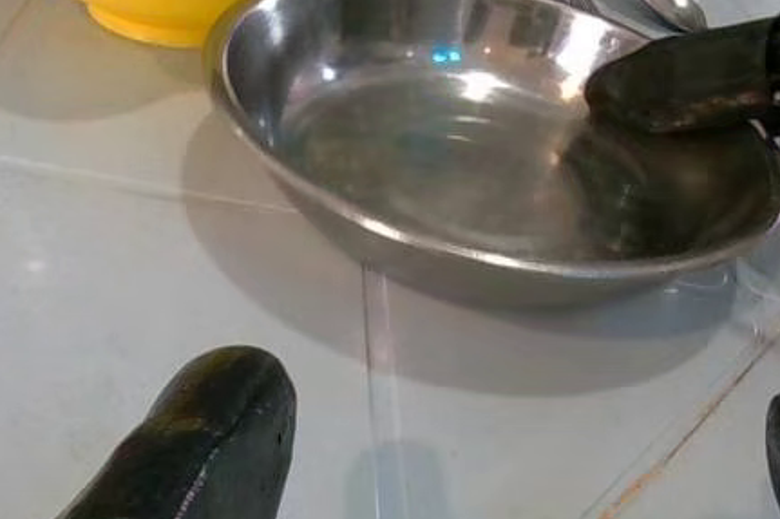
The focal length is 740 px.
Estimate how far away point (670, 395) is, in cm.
17.7
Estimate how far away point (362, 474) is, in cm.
14.3
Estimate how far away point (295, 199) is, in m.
0.177
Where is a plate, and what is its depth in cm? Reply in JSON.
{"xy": [494, 141], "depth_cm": 24.4}
